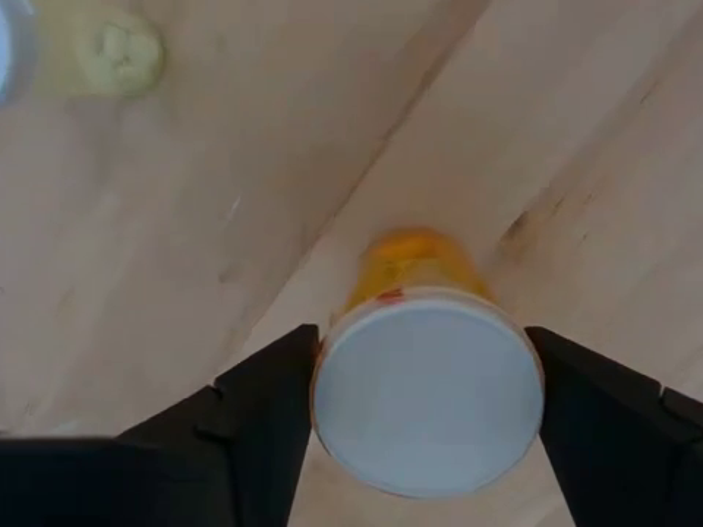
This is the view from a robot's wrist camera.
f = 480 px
At what distance from the camera does the spot at (412,76) appear?
Somewhere near 13.6 cm.
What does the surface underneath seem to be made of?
Light-coloured wood
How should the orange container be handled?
Grip firmly without crushing it
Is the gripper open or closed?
The gripper is partly open, with its fingers closed around the white-capped orange container.
From where this photo was taken, how far away is the round white cap located at (423,384)?
Looks like 9.3 cm.
From the camera's viewpoint, is the spot at (363,328) closer in than the spot at (97,81)? Return a boolean.
true
